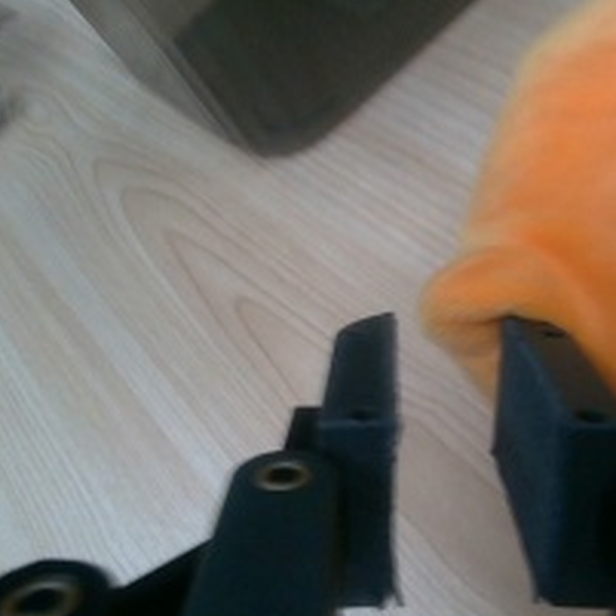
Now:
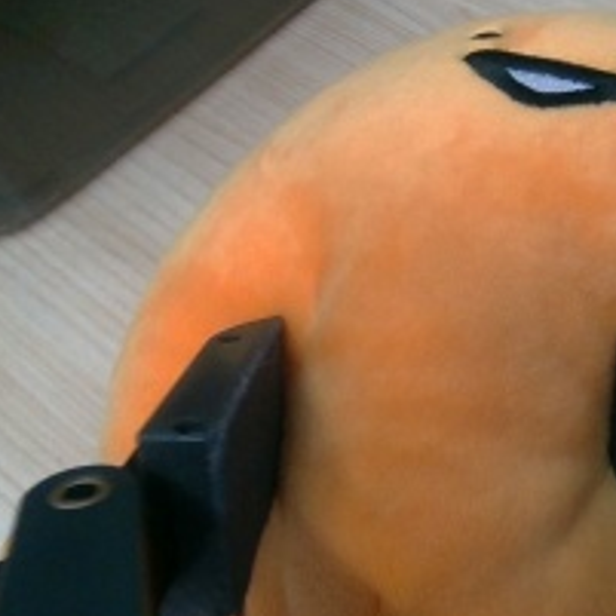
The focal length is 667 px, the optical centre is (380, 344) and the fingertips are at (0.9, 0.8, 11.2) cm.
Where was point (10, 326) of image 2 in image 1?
[308, 219]
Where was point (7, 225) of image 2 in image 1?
[298, 143]
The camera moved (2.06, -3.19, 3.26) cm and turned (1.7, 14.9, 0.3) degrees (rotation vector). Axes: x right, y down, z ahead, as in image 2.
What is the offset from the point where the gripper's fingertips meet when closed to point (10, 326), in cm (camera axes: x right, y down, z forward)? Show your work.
Match in image 1: (308, 219)
Lens distortion: small
With the camera's turn undone = (308, 219) rotated by (-1.7, -14.9, -0.3) degrees = (123, 233)
Disparity in x = 123 - 10 = 113 px
Pixels from centre = 123 - 380 = -257 px
Depth = (focal length · move right - pixels from centre · move ahead) / disparity = (667 · 2.06 - (-257) · 3.26) / 113 = (1374.02 - (-837.82)) / 113 = 2211.84 / 113 = 19.6 cm
Right of the camera = (x - centre x) · depth / focal length = (10 - 380) · 19.6 / 667 = -10.9 cm
Down from the camera = (y - centre y) · depth / focal length = (326 - 344) · 19.6 / 667 = -0.5 cm
Offset = (right, down, depth) - fingertips = (-10.9, -0.5, 19.6) - (0.9, 0.8, 11.2) = (-11.8, -1.3, 8.4) cm
If I closed now, would that point be between the fingertips? no
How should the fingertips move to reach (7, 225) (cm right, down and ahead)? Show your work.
Match in image 1: (298, 143)
Lens distortion: small
With the camera's turn undone = (298, 143) rotated by (-1.7, -14.9, -0.3) degrees = (112, 152)
Disparity in x = 112 - 7 = 105 px
Pixels from centre = 112 - 380 = -268 px
Depth = (focal length · move right - pixels from centre · move ahead) / disparity = (667 · 2.06 - (-268) · 3.26) / 105 = (1374.02 - (-873.68)) / 105 = 2247.7 / 105 = 21.4 cm
Right of the camera = (x - centre x) · depth / focal length = (7 - 380) · 21.4 / 667 = -12.0 cm
Down from the camera = (y - centre y) · depth / focal length = (225 - 344) · 21.4 / 667 = -3.8 cm
Offset = (right, down, depth) - fingertips = (-12.0, -3.8, 21.4) - (0.9, 0.8, 11.2) = (-12.9, -4.6, 10.2) cm
If I closed now, would that point be between the fingertips? no
